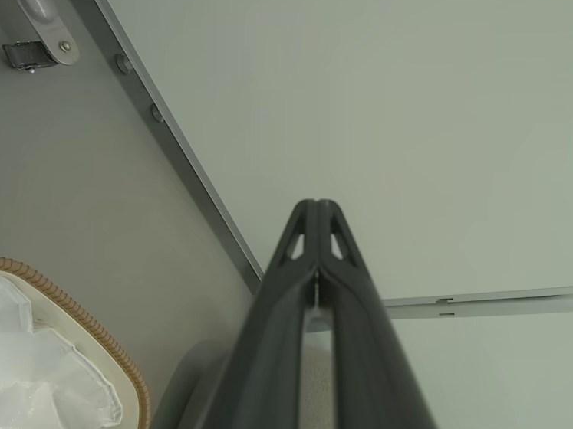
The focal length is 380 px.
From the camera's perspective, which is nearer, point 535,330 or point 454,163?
point 454,163

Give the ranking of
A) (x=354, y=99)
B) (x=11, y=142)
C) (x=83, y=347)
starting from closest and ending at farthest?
(x=83, y=347)
(x=11, y=142)
(x=354, y=99)

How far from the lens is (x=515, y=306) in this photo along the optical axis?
0.797m

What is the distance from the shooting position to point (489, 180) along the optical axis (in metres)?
0.607

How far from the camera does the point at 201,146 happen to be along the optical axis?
0.685 m

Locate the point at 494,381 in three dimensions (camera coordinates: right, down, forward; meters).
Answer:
(0.554, 0.445, 0.978)

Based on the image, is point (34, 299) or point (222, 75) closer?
point (34, 299)

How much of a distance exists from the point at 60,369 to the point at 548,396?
1144 millimetres

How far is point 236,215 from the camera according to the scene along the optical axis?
78.0cm

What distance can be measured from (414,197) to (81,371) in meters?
0.554

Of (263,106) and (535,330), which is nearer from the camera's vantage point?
(263,106)

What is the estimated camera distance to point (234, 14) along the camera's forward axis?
0.519 m

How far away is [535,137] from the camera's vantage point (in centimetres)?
53.9

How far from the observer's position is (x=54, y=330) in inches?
15.25

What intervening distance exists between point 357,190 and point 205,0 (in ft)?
1.292

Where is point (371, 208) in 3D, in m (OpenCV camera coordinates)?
(0.163, -0.012, 0.698)

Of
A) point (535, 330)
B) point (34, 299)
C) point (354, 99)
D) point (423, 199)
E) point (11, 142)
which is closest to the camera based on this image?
point (34, 299)

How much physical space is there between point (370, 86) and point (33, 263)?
521mm

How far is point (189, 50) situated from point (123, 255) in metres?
0.344

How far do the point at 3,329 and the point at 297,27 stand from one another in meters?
0.494

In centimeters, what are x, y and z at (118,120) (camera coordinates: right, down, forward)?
(-28.8, -16.3, 64.6)

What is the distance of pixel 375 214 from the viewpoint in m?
0.705

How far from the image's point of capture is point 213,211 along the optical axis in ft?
2.829
